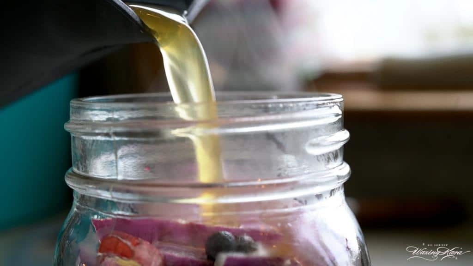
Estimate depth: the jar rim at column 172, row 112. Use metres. 0.189 m
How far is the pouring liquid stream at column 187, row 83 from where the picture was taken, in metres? 0.220 m
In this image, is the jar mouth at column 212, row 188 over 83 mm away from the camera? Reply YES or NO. YES
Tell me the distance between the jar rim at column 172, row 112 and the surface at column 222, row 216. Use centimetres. 2.8 cm
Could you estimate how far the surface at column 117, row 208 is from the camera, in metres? 0.196 m
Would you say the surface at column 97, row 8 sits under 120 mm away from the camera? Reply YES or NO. NO
